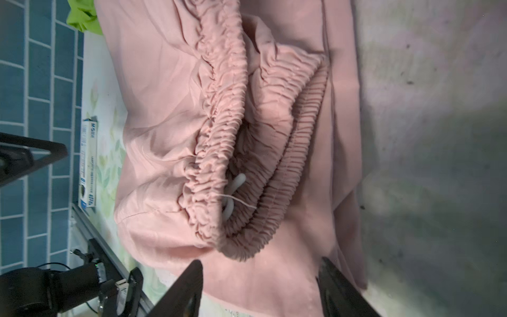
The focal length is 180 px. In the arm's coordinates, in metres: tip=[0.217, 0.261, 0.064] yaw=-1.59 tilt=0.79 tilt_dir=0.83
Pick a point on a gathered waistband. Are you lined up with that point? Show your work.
Gathered waistband: at (219, 123)
Spot straight below the gripper: (281, 247)
Error right in the picture: about -0.020 m
Error up in the picture: about 0.073 m
Picture right, in the arm's axes = (cos(yaw), sin(yaw)) = (cos(-1.59), sin(-1.59)) = (-0.019, -1.000)
Picture up, in the arm's axes = (-sin(yaw), cos(yaw)) = (1.000, -0.019)
Move = error right * picture right + error up * picture up = -0.020 * (-0.019, -1.000) + 0.073 * (1.000, -0.019) = (0.073, 0.019) m
Goal = tip + move = (0.217, 0.261) + (0.073, 0.019) = (0.290, 0.280) m
Length of the move = sqrt(0.073^2 + 0.019^2) = 0.075 m
Lined up (within 0.02 m)? 0.075 >= 0.02, so no
